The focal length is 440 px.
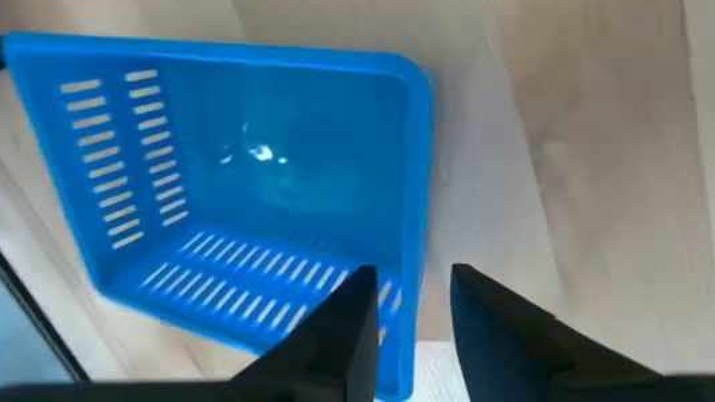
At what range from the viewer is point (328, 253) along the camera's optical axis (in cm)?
19.8

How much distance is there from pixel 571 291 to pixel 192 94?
17.2cm

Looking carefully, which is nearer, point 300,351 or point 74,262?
point 300,351

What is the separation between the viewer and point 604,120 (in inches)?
4.87

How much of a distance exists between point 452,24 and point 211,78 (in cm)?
10.4

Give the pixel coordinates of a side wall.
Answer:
(418, 227)

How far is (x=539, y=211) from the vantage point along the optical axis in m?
0.14

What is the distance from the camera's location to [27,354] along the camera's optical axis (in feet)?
1.38

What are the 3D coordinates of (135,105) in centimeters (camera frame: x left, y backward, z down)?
(9.4, -18.8, -4.0)

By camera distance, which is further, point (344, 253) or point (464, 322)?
point (344, 253)

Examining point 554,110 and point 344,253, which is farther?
point 344,253

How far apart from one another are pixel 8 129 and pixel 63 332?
18.6 cm

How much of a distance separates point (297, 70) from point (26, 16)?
0.16 meters

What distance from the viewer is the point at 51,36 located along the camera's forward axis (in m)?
0.15

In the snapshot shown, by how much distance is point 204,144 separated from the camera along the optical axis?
0.21 meters

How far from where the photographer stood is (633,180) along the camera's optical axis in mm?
126

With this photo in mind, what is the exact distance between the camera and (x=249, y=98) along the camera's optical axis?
0.18 meters

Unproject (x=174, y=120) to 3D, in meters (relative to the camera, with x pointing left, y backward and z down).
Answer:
(0.084, -0.204, -0.037)
